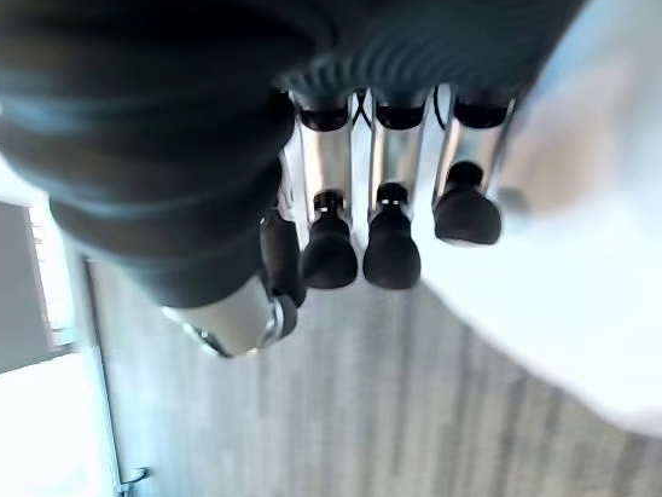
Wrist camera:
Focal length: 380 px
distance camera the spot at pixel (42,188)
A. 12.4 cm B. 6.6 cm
B
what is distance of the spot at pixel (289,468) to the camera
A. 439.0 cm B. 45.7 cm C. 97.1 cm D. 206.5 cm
C
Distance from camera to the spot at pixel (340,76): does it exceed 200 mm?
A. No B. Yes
A
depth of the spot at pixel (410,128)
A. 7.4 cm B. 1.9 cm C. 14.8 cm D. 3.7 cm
C
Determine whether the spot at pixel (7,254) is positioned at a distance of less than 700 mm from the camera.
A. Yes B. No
B
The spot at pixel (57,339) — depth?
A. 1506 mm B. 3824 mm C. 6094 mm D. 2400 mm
A
